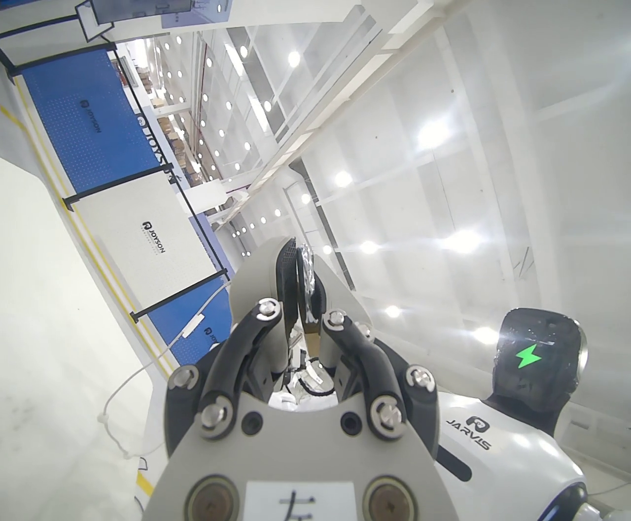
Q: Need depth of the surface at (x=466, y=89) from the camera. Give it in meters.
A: 2.40 metres.
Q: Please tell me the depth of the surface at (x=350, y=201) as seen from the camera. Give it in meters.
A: 4.63 metres.
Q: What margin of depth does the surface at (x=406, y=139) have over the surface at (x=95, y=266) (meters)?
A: 1.37 metres.
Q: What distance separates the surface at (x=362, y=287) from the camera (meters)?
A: 5.75 metres.
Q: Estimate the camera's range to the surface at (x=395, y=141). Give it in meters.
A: 3.33 metres.
